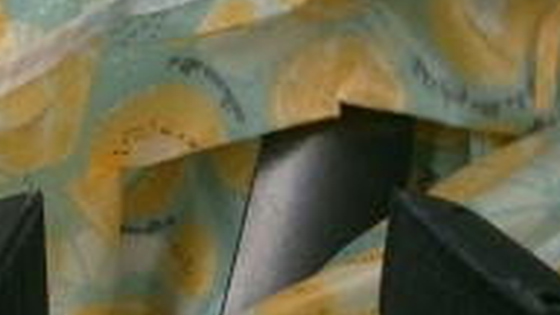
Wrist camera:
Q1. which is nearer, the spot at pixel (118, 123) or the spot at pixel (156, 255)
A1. spot at pixel (118, 123)

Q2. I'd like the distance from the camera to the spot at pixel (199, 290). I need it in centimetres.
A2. 23.2

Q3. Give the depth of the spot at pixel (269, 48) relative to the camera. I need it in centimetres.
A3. 20.8

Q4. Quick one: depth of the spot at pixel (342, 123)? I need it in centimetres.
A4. 22.1

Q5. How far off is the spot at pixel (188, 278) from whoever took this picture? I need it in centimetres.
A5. 23.4

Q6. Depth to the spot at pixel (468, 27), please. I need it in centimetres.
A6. 22.6

